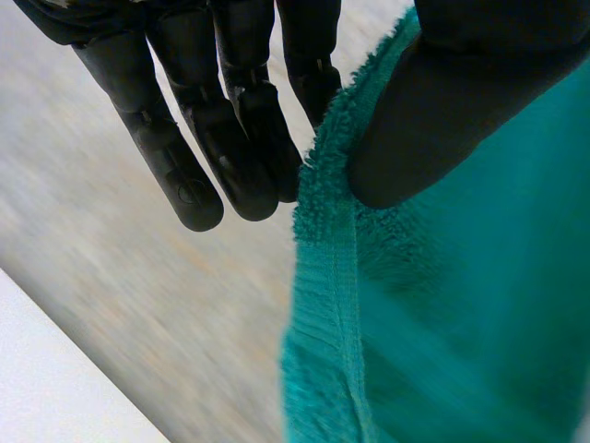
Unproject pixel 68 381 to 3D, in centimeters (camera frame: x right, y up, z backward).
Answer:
(-36.3, -25.1, -57.3)

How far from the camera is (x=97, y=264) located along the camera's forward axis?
600 millimetres

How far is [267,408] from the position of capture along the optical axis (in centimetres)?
52.9

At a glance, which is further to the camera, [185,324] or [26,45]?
[26,45]

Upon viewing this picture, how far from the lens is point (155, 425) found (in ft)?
1.828

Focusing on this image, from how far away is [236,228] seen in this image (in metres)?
0.588

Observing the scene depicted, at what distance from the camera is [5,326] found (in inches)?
22.86

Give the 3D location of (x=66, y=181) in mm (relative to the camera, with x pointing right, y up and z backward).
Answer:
(-404, 76, -633)

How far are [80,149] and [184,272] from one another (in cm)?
30.3

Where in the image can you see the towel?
(442, 313)

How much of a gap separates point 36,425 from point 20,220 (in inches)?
13.21

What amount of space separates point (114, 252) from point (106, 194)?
10.4cm

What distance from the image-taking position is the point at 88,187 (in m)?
0.625

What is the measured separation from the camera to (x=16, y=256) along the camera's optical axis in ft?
2.032

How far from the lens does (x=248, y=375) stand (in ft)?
1.775

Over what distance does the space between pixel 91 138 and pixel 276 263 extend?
405mm

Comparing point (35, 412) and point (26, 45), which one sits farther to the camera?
point (26, 45)
